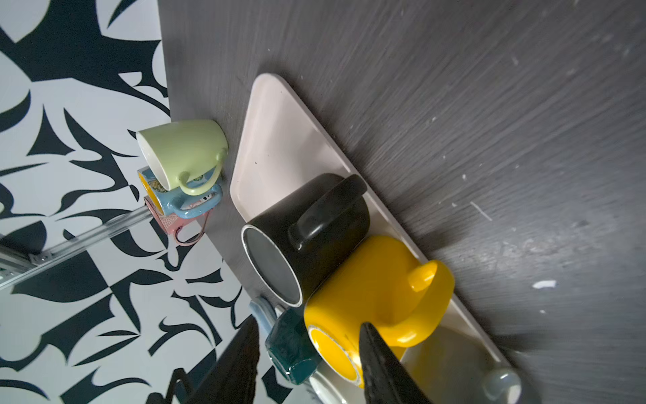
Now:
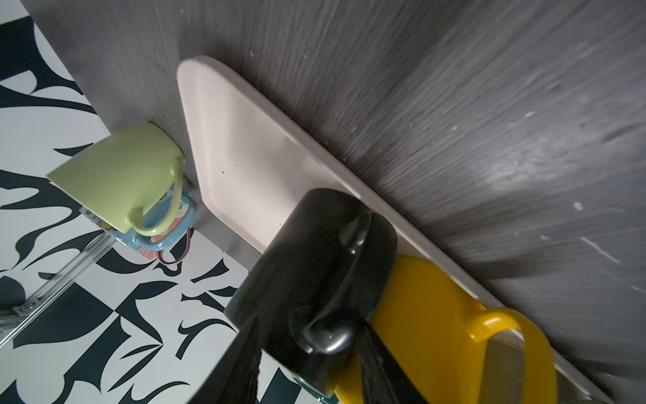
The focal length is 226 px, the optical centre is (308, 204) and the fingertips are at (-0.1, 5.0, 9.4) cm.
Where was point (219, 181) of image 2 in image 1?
[249, 171]
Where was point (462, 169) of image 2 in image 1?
[409, 153]
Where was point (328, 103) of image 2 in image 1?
[339, 110]
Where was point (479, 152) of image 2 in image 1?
[417, 140]
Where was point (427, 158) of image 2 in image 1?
[390, 147]
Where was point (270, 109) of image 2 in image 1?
[307, 111]
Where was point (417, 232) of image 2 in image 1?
[384, 205]
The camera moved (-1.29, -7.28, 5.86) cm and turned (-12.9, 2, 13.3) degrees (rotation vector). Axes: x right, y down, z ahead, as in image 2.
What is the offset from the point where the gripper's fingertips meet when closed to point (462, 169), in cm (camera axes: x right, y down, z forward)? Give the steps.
In image 1: (409, 153)
Lens distortion: small
With the camera's turn undone = (409, 153) rotated by (12.9, -2, -13.3) degrees = (387, 74)
Parallax in y = 74 − 169 = -95 px
Pixels from centre = 74 − 204 = -130 px
Depth = (focal length × move down − pixels from centre × move ahead) ÷ parallax = (226 × (-7.28) − (-130) × 5.86) ÷ (-95) = (-1645.28 − (-761.8)) ÷ (-95) = -883.48 ÷ (-95) = 9.3 cm
Right of the camera = (x − centre x) × depth ÷ focal length = (462 − 308) × 9.3 ÷ 226 = 6.3 cm
Down from the camera = (y − centre y) × depth ÷ focal length = (169 − 204) × 9.3 ÷ 226 = -1.4 cm
From the fingertips = (right, down, depth) − fingertips = (6.3, -1.4, 9.3) − (-0.1, 5.0, 9.4) = (6.4, -6.4, -0.1) cm
Would the fingertips close on that exact spot? no
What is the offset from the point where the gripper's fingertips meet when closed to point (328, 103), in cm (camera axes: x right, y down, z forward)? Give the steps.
In image 1: (339, 110)
Lens distortion: small
With the camera's turn undone = (339, 110) rotated by (12.9, -2, -13.3) degrees = (303, 39)
Parallax in y = 39 − 103 = -64 px
Pixels from centre = 39 − 204 = -165 px
Depth = (focal length × move down − pixels from centre × move ahead) ÷ parallax = (226 × (-7.28) − (-165) × 5.86) ÷ (-64) = (-1645.28 − (-966.9)) ÷ (-64) = -678.38 ÷ (-64) = 10.6 cm
Right of the camera ≈ 1.0 cm
Down from the camera ≈ -4.4 cm
From the fingertips = (right, down, depth) − fingertips = (1.0, -4.4, 10.6) − (-0.1, 5.0, 9.4) = (1.1, -9.4, 1.2) cm
Would the fingertips close on that exact spot? no
